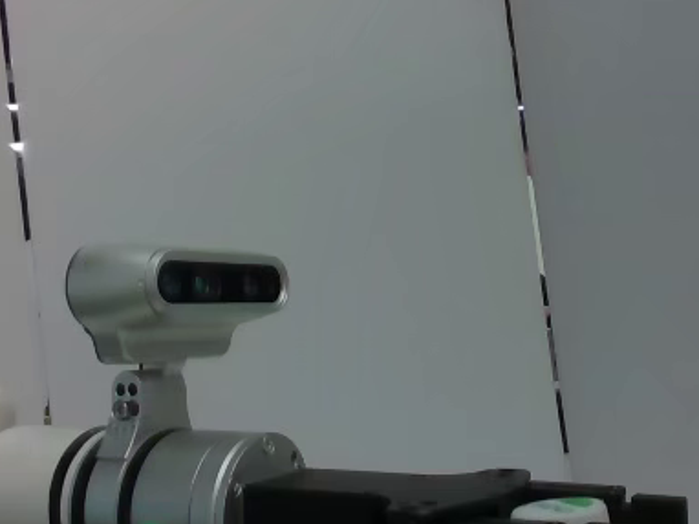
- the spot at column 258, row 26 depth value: 0.895 meters
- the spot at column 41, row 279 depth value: 0.832 meters
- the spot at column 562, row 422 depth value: 0.935 meters
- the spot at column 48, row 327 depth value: 0.830 meters
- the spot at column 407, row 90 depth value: 0.925 meters
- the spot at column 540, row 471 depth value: 0.928 meters
